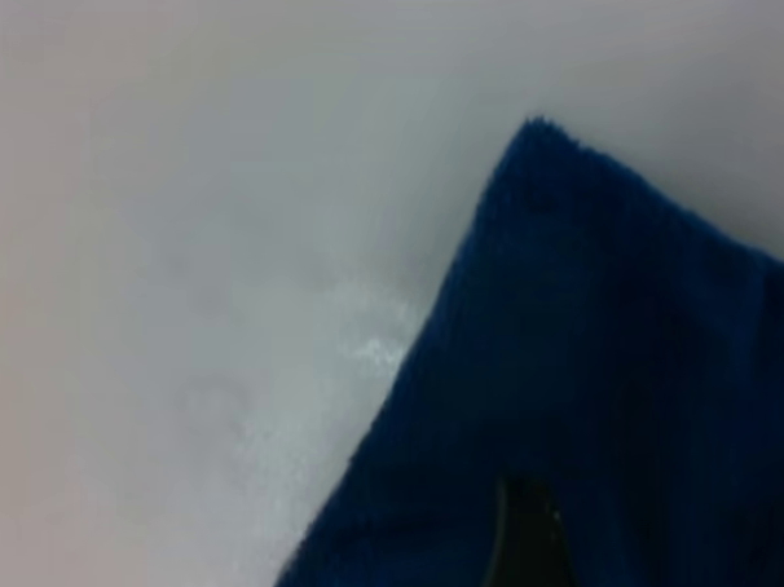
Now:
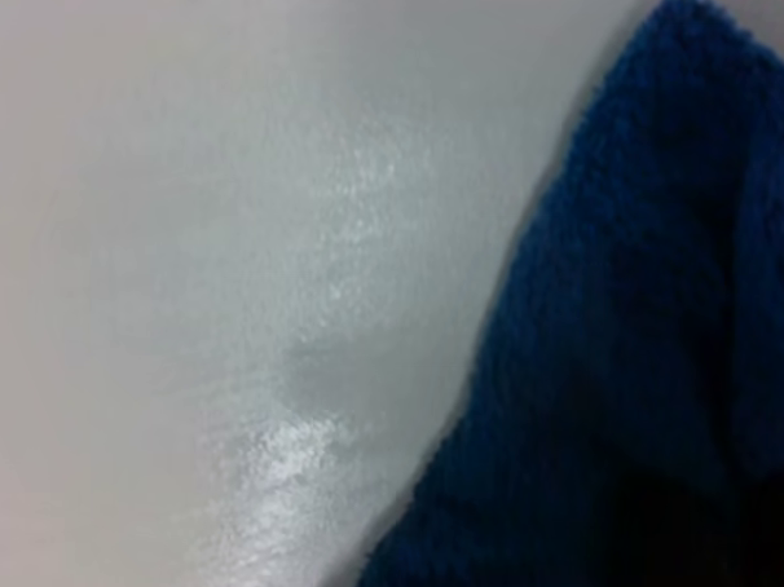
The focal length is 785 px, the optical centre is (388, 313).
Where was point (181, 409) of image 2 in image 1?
[289, 369]
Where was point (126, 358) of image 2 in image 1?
[256, 325]
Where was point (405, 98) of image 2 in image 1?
[483, 164]
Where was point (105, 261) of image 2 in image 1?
[256, 252]
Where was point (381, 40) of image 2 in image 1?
[472, 124]
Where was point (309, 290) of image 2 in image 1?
[398, 290]
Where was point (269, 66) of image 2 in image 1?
[394, 132]
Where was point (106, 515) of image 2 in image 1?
[216, 448]
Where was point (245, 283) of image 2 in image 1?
[352, 280]
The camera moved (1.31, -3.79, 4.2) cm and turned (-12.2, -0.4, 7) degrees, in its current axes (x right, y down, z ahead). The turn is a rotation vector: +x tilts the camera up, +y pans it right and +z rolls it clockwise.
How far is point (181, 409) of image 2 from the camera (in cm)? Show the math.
In image 1: (289, 369)
Lens distortion: small
With the camera's turn undone = (289, 369) rotated by (12.2, 0.4, -7) degrees = (291, 213)
Disparity in y = 213 - 409 = -196 px
Pixels from centre = 213 - 313 = -100 px
Depth = (focal length * move down - pixels from centre * move ahead) / disparity = (785 * (-3.79) - (-100) * 4.2) / (-196) = (-2975.15 - (-420)) / (-196) = -2555.15 / (-196) = 13.0 cm
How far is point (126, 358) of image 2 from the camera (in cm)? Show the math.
In image 1: (256, 325)
Lens distortion: small
With the camera's turn undone = (256, 325) rotated by (12.2, 0.4, -7) degrees = (252, 172)
Disparity in y = 172 - 358 = -186 px
Pixels from centre = 172 - 313 = -141 px
Depth = (focal length * move down - pixels from centre * move ahead) / disparity = (785 * (-3.79) - (-141) * 4.2) / (-186) = (-2975.15 - (-592.2)) / (-186) = -2382.95 / (-186) = 12.8 cm
